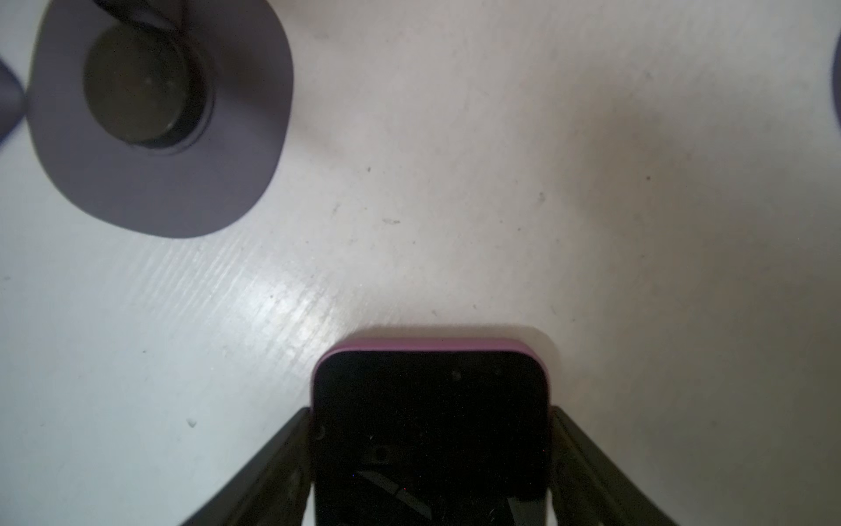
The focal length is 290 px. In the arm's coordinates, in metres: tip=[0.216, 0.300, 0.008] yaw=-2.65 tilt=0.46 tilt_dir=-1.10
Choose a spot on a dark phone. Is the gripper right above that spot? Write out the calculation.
Dark phone: pixel (428, 364)
Where the gripper would land: (427, 427)
Gap right in the image: about 0.000 m
Gap up in the image: about 0.023 m
Image right, in the arm's axes = (cos(yaw), sin(yaw)) = (cos(-2.65), sin(-2.65)) = (-0.882, -0.472)
Image up, in the arm's axes = (-sin(yaw), cos(yaw)) = (0.472, -0.882)
Move = gap right * image right + gap up * image up = 0.000 * (-0.882, -0.472) + 0.023 * (0.472, -0.882) = (0.011, -0.020) m
Target = tip + move = (0.216, 0.300) + (0.011, -0.020) = (0.227, 0.280) m
Distance to move = sqrt(0.011^2 + (-0.020)^2) = 0.023 m
Lined up (within 0.02 m)? 0.023 >= 0.02, so no
